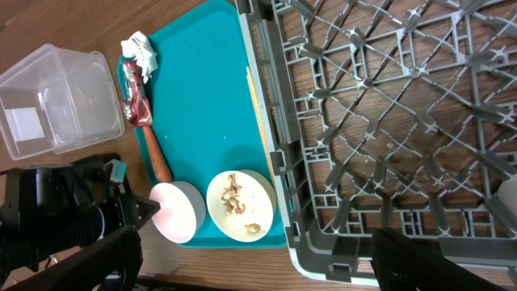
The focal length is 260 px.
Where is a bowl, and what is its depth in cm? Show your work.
Position in the image: (178, 219)
Endpoints: (175, 182), (182, 243)
Size in pixels = √((182 - 175)² + (243 - 182)²) = 61 px
Real size ≈ 12.1 cm
Depth = focal length · real size / size in pixels = 260 · 12.1 / 61 = 51.6 cm
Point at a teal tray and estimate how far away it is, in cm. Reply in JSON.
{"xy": [205, 128], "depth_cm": 47.7}
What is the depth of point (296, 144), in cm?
37.8
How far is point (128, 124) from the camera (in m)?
0.579
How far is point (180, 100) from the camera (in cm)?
49.1
